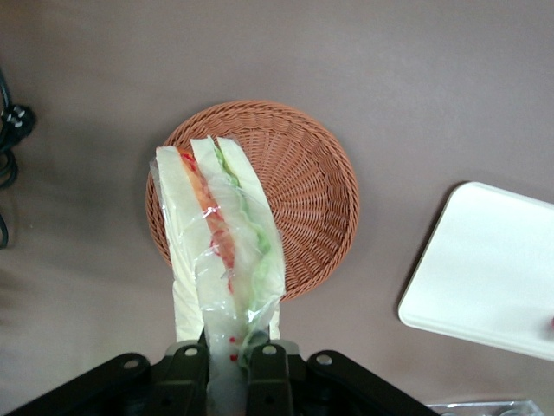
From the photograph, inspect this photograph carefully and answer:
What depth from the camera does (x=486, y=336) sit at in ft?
1.98

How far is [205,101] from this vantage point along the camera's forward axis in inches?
18.42

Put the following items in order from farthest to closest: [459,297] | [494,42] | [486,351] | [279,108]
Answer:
[486,351], [459,297], [494,42], [279,108]

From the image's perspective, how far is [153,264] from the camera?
54.7 centimetres

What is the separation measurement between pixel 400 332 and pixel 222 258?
21.99 inches

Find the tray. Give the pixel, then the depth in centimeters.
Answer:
(484, 276), 56.5 centimeters

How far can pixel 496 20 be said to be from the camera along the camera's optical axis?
44.3 centimetres

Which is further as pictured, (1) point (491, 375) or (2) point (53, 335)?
(1) point (491, 375)

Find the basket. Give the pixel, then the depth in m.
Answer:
[303, 191], 0.502 m

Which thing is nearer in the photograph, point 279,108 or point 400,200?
point 279,108

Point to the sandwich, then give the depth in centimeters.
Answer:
[222, 235], 14.0 centimeters

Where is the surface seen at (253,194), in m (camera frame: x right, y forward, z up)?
(-0.012, 0.155, 0.008)

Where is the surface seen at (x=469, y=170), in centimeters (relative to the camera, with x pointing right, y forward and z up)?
(28.9, 50.7, 6.4)

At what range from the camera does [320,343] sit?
0.60m

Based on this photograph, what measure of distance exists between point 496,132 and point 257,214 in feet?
1.60

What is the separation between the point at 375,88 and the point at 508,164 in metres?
0.24

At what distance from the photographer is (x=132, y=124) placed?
1.560 ft

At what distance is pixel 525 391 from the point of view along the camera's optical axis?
0.65m

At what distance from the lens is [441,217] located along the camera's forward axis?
1.716 ft

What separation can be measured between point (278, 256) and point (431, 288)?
512 millimetres
